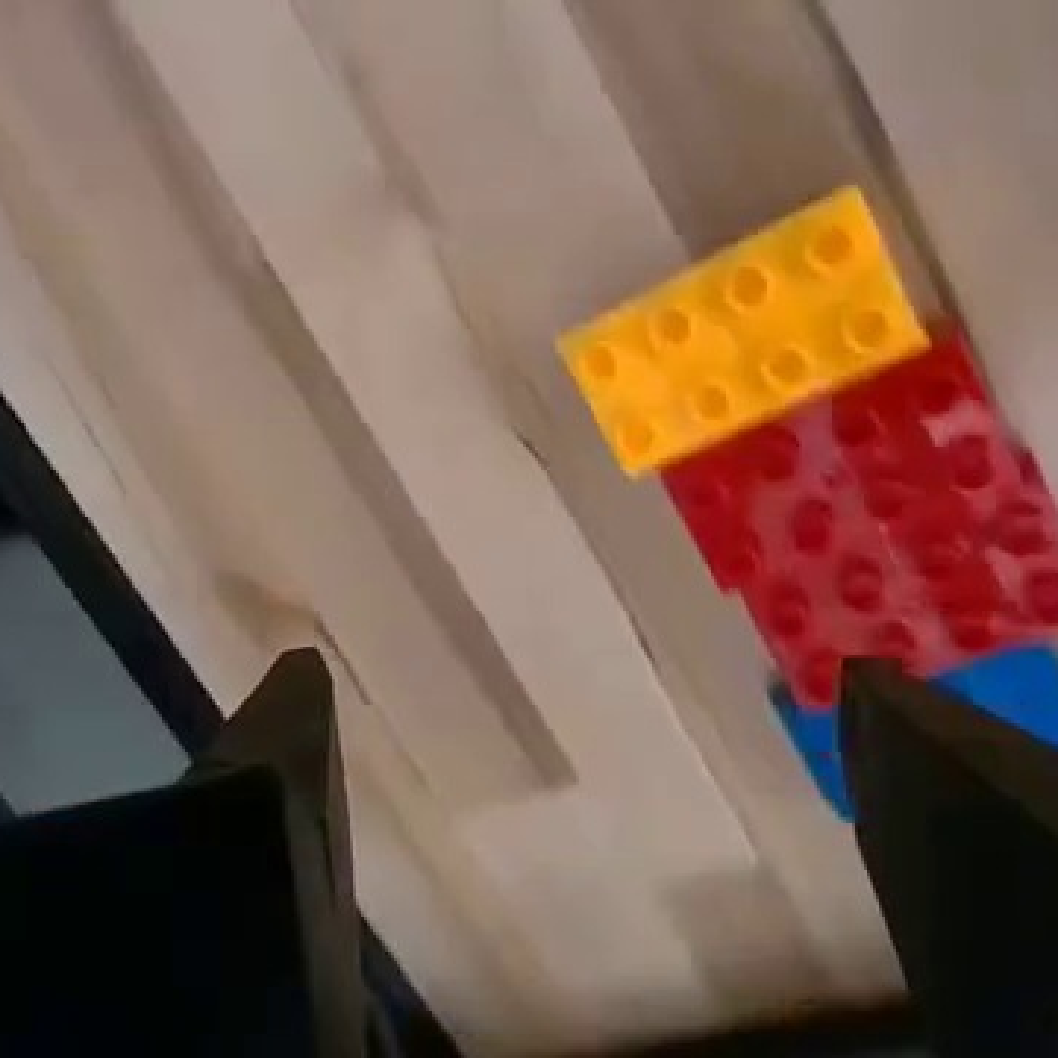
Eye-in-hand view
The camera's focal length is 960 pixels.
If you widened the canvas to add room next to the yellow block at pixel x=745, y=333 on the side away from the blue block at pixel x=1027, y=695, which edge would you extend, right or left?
left
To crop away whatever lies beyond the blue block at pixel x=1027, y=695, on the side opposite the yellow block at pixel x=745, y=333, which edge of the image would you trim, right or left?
right
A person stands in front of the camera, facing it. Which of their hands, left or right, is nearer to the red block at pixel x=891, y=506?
left
